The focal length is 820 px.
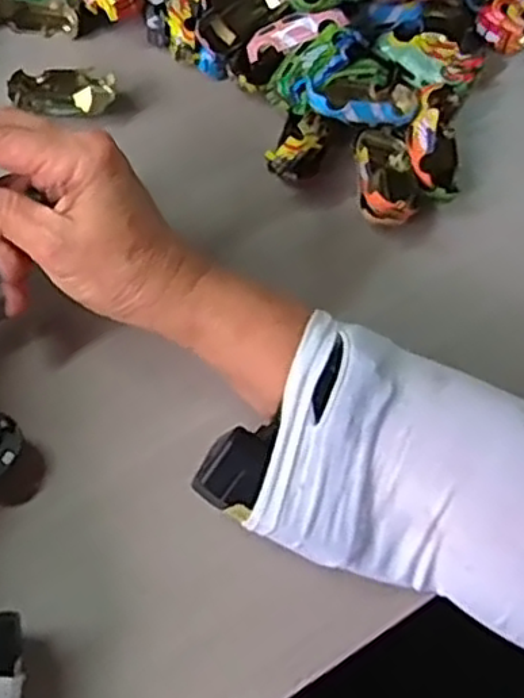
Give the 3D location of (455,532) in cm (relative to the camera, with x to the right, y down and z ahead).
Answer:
(7.3, 6.8, 35.1)

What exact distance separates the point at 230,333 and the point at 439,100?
0.692 ft

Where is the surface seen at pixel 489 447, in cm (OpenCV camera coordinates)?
(8.7, 3.5, 34.9)

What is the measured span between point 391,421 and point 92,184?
0.155m

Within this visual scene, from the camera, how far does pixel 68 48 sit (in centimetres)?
47.4

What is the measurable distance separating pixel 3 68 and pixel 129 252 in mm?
207

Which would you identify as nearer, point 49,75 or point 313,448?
point 313,448

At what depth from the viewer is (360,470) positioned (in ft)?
1.157

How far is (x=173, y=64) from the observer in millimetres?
479

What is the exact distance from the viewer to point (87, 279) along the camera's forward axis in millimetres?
342

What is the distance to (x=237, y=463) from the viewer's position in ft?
1.174

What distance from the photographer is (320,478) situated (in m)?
0.353

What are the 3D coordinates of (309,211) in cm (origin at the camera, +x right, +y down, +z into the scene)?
(2.6, -7.8, 45.9)

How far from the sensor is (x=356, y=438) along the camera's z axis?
1.146 ft

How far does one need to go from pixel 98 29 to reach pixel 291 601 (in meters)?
0.340

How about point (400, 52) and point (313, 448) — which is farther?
point (400, 52)

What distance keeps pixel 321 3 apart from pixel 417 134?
0.095 metres

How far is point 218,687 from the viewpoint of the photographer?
368mm

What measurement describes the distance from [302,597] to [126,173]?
7.80 inches

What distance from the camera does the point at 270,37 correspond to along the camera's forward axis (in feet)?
1.532
